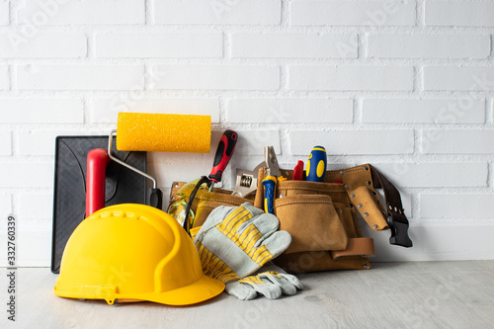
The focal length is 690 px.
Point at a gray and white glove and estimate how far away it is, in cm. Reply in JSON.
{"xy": [265, 285], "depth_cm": 116.4}
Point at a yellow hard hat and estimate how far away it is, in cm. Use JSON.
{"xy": [132, 259], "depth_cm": 110.1}
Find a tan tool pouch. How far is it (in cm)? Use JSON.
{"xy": [329, 217], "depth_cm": 131.1}
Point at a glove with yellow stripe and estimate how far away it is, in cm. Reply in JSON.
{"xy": [238, 241], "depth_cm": 124.2}
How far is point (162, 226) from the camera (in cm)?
113.2
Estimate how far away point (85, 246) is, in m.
1.113
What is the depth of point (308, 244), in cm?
128.6
